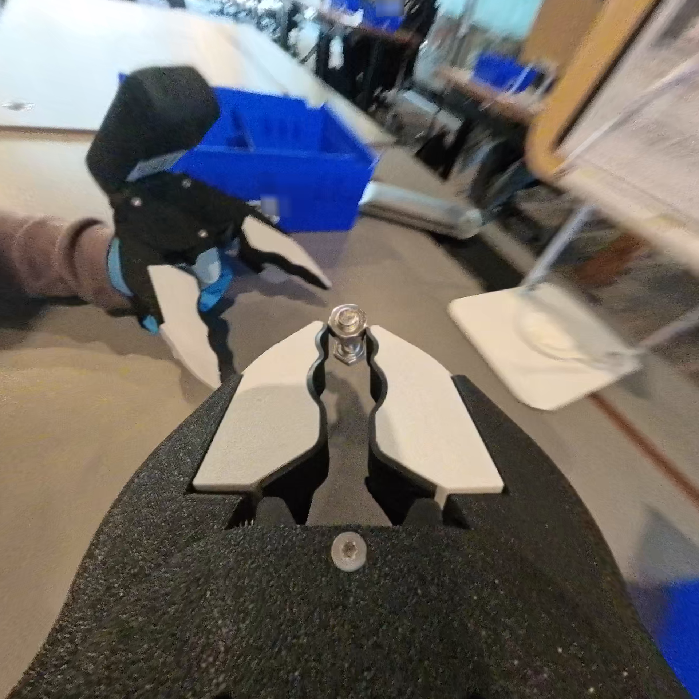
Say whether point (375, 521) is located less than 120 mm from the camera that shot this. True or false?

False

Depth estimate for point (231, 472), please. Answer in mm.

65 mm

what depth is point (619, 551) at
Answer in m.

0.236 m

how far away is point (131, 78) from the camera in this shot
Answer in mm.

135 mm

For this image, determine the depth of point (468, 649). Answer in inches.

1.5 in

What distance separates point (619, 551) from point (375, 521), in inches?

8.0 in

